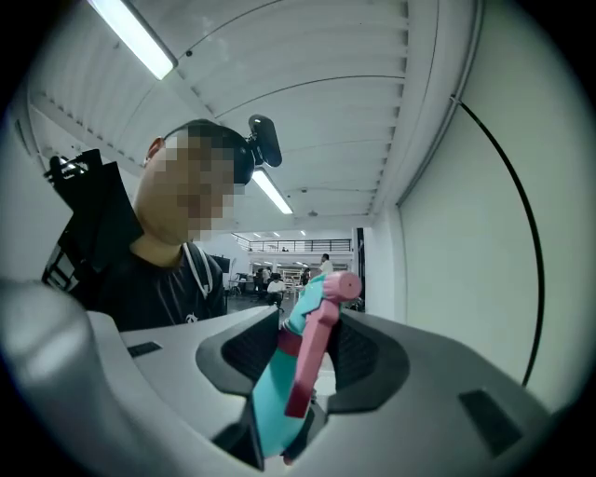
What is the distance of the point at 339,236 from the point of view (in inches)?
197.88

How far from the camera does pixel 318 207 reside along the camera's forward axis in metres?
3.002

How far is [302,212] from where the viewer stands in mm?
3309

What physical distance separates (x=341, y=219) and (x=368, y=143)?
204.9cm

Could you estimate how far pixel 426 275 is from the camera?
1.263m

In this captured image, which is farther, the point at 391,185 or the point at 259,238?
the point at 259,238

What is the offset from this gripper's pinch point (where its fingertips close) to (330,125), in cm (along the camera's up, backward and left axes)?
(124.8, -111.9, -30.4)

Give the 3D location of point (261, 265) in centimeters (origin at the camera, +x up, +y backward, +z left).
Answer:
(-111.0, -551.1, 165.0)

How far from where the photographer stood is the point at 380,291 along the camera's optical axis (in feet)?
8.225

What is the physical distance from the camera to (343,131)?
128.5 centimetres

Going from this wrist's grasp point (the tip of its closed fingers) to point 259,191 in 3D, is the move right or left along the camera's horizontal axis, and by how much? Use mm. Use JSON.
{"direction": "left", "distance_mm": 816}

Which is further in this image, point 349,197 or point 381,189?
point 349,197

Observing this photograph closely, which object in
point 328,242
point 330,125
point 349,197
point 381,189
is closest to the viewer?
point 330,125

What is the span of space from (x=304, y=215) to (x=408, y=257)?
94.58 inches

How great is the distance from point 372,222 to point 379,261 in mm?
963

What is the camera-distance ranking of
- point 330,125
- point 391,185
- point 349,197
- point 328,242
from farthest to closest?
1. point 328,242
2. point 349,197
3. point 391,185
4. point 330,125

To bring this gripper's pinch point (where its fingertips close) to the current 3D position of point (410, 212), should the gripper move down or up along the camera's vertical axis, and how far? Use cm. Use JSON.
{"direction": "up", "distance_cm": 41.1}

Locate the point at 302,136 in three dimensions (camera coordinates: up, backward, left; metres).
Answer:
(1.167, -1.393, -0.004)

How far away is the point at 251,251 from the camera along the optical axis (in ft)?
18.180

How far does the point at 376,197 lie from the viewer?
7.629 feet

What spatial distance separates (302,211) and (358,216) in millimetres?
1337

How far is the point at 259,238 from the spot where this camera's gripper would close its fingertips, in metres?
5.557

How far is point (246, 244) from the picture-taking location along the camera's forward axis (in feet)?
17.968

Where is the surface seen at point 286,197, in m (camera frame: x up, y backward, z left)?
(0.817, -2.671, 0.303)

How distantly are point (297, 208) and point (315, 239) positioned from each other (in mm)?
2214

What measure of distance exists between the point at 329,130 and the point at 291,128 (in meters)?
0.407

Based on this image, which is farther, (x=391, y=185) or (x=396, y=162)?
(x=391, y=185)
